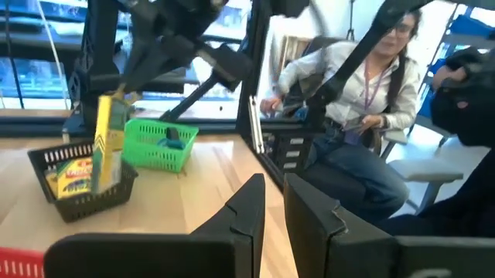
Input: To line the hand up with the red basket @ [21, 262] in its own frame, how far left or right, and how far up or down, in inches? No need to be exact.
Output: Left 9 in, down 5 in.
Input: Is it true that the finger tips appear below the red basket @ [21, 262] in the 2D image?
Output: No.
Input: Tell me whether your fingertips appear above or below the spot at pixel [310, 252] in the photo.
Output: Above.
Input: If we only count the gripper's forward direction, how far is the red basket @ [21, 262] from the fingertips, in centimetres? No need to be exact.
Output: 9 cm.
